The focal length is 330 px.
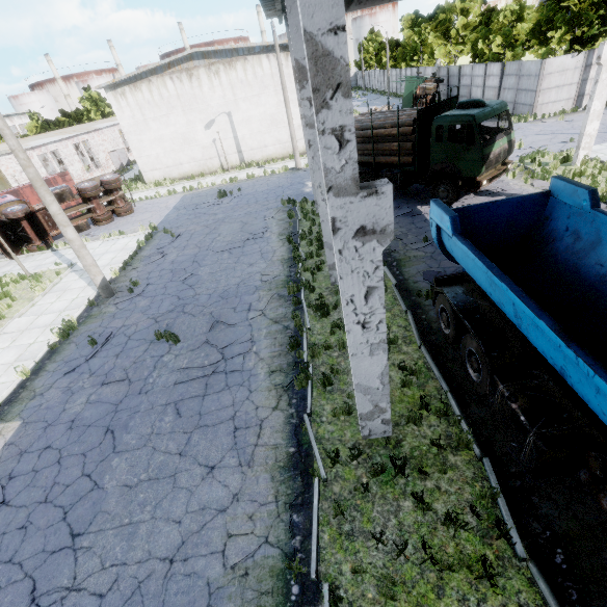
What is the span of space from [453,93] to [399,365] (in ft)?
138

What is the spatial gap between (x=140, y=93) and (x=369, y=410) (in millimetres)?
32734

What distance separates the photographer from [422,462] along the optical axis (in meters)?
5.99

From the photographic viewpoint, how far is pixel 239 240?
16.5 m

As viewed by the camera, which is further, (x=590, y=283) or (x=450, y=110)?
(x=450, y=110)

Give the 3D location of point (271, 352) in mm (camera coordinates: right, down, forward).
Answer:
(-881, 1397, 9263)

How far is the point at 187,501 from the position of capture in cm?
622

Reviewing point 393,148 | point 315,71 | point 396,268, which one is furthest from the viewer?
point 393,148

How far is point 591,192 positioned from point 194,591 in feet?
32.5

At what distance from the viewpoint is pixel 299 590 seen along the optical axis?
4.79m

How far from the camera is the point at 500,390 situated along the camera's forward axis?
17.4ft

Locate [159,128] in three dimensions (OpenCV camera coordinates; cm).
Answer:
(-1251, -1518, 2959)

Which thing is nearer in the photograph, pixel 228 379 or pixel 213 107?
pixel 228 379

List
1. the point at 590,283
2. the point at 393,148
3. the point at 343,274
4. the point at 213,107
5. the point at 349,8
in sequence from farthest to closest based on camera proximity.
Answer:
the point at 213,107
the point at 393,148
the point at 349,8
the point at 590,283
the point at 343,274

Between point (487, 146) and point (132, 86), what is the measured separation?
1112 inches

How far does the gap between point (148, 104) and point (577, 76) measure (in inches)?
1314

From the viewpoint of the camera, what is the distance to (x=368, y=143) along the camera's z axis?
1653 centimetres

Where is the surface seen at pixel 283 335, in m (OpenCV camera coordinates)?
(-0.59, 0.96, 9.81)

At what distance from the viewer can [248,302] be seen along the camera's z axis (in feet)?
38.2

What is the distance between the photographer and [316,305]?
10.3 m

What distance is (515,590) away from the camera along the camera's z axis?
14.2 ft

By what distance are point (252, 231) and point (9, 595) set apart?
14.8m

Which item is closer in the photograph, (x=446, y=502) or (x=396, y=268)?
(x=446, y=502)
